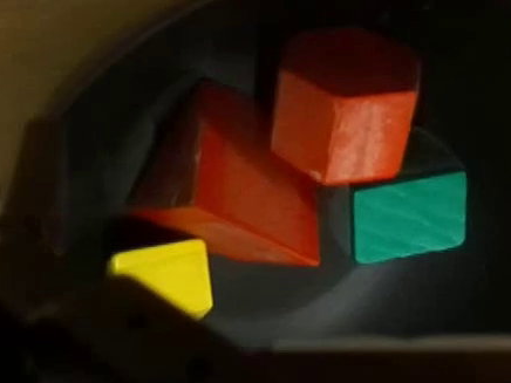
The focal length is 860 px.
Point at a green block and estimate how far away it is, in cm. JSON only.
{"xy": [408, 217], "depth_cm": 23.3}
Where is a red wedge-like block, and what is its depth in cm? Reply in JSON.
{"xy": [246, 185], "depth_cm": 22.4}
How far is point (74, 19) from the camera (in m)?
0.24
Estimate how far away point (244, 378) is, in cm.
8.2
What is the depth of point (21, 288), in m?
0.10
